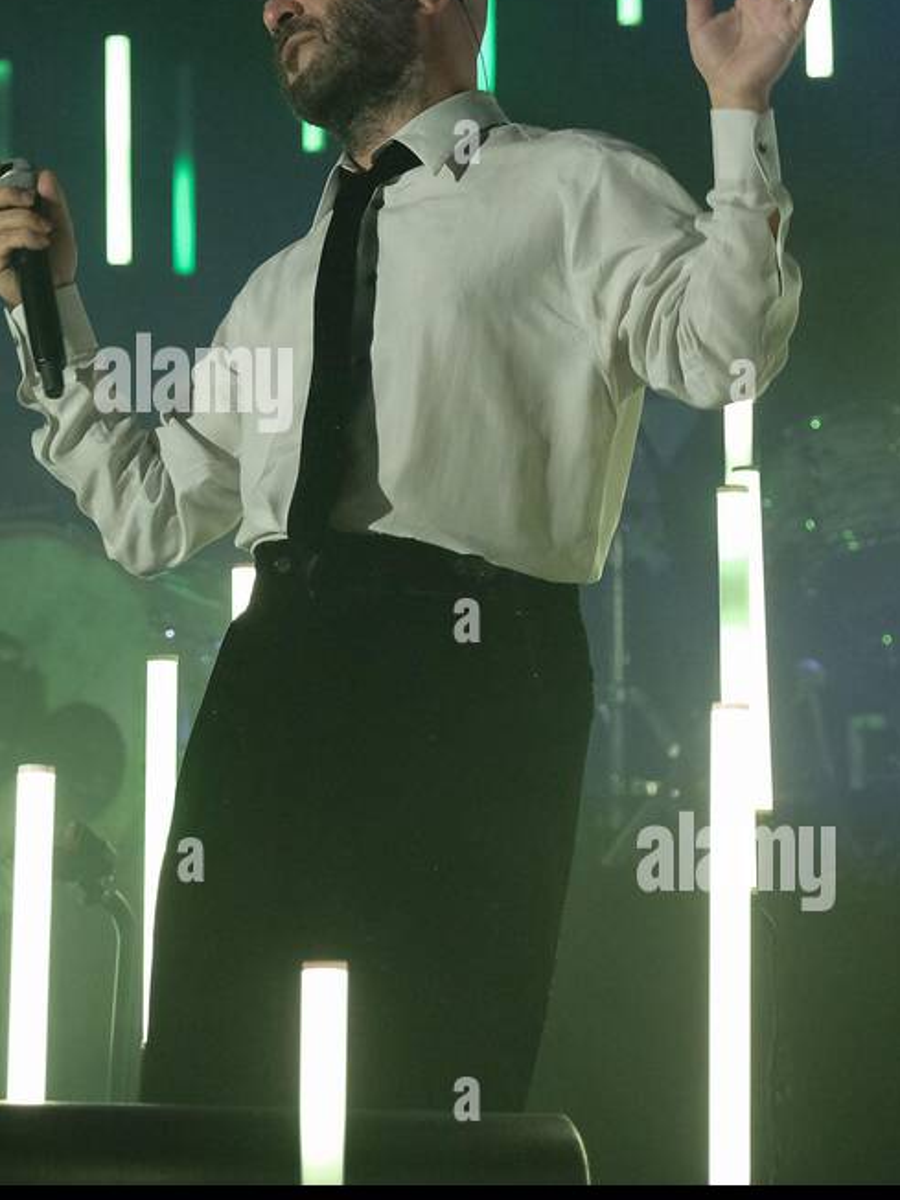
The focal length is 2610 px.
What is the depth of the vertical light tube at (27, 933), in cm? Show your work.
Edge pixels: (34, 763), (25, 1103)
Real span ~ 36.0 cm
Span in the image = sqrt((34 - 25)**2 + (1103 - 763)**2) = 340 px
Distance = focal length * real span / span in the image = 2610 * 36.0 / 340 = 276.4 cm
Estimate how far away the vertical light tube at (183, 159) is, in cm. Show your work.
Edge pixels: (184, 68), (184, 276)
Real span ~ 36.2 cm
Span in the image = 276 - 68 = 208 px
Distance = focal length * real span / span in the image = 2610 * 36.2 / 208 = 454.2 cm
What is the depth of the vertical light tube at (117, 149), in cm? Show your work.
Edge pixels: (117, 34), (117, 266)
Real span ~ 34.7 cm
Span in the image = 266 - 34 = 232 px
Distance = focal length * real span / span in the image = 2610 * 34.7 / 232 = 390.4 cm
